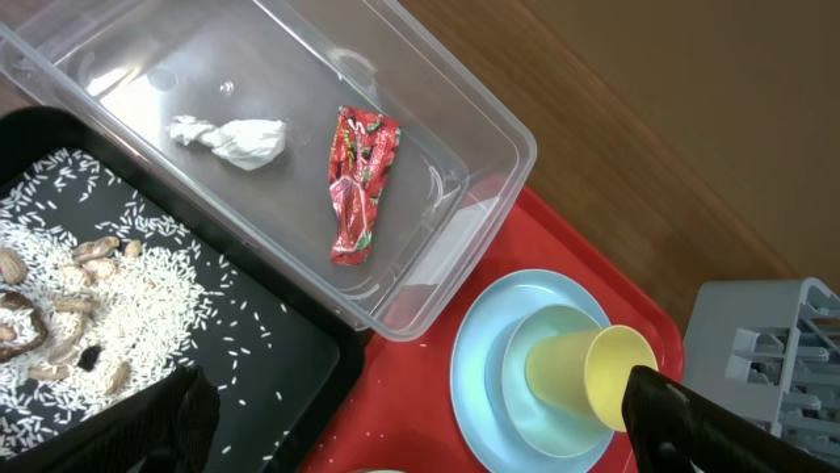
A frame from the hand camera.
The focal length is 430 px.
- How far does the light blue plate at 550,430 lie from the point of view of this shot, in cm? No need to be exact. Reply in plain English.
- I'd say 37cm.
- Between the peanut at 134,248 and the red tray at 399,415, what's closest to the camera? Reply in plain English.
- Going with the peanut.
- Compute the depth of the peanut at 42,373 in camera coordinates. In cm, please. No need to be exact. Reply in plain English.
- Looks like 26cm.
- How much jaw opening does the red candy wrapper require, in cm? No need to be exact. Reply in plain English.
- About 4cm.
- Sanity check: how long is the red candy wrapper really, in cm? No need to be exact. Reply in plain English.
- Approximately 13cm.
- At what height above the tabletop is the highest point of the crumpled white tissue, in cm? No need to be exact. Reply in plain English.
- It reaches 5cm.
